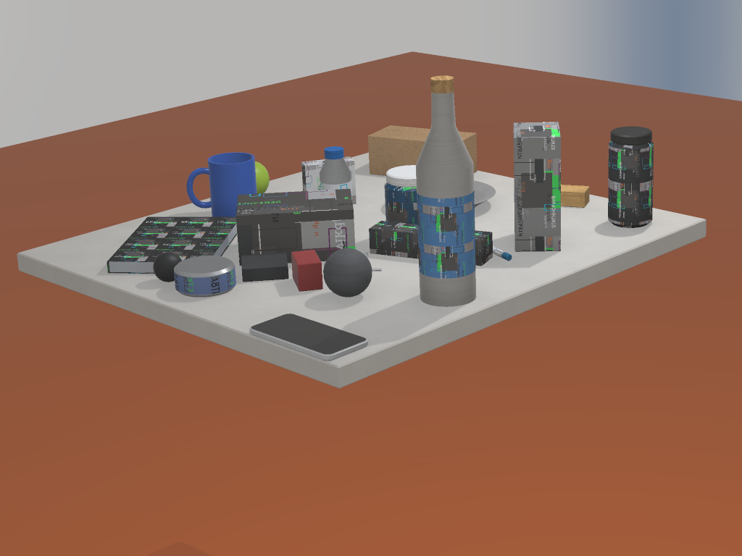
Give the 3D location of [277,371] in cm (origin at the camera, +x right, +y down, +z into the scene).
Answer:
(-26.0, 25.8, 441.9)

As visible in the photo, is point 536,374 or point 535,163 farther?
point 536,374

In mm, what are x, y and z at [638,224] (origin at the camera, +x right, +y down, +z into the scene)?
(404, -80, 2412)

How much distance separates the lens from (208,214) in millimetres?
2578

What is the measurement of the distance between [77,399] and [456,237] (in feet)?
7.861

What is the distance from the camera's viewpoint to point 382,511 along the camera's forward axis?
3602mm

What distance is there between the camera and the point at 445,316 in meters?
2.089

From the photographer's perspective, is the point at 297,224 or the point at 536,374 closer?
the point at 297,224

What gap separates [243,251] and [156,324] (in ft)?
8.334

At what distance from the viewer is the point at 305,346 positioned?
198.6cm

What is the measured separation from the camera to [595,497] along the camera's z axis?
11.885 feet

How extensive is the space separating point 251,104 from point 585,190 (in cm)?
520.1

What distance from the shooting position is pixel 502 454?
3.858 metres

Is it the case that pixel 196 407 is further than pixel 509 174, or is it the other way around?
pixel 509 174

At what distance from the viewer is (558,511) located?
3.567m

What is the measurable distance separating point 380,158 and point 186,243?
50.1cm

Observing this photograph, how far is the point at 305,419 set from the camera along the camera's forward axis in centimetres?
410.0
